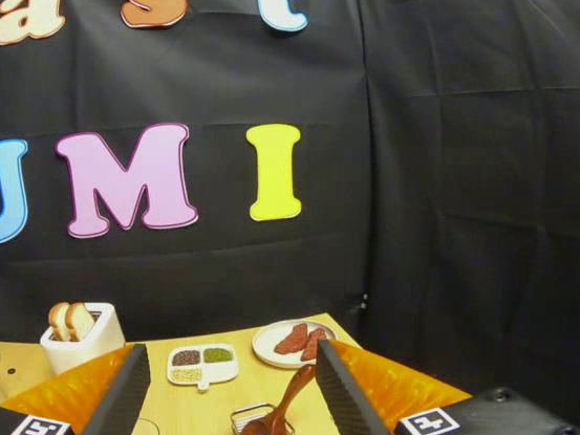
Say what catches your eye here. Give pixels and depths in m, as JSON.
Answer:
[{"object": "white bread holder", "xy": [74, 338], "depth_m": 0.520}, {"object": "wooden spoon", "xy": [286, 401], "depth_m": 0.405}]

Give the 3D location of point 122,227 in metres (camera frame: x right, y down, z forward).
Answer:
(-0.433, 0.036, 0.798)

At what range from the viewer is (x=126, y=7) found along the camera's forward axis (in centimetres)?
69.3

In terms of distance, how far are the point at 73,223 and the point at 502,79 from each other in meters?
1.202

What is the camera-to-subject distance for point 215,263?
0.911 metres

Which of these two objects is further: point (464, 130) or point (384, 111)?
point (384, 111)

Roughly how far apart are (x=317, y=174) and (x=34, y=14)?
1028 millimetres

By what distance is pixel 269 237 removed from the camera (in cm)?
96.2

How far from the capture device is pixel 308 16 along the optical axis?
914 millimetres

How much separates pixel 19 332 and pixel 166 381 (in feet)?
1.777

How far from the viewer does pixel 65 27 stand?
2.072 feet

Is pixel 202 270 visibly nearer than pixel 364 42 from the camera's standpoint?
Yes

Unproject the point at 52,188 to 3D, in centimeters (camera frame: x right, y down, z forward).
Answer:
(-60.4, -7.9, 70.7)

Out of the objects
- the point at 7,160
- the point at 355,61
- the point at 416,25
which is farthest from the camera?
the point at 355,61

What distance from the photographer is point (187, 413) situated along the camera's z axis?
513 millimetres

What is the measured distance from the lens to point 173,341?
778 millimetres

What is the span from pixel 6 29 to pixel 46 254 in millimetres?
764

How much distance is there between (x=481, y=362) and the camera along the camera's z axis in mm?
778
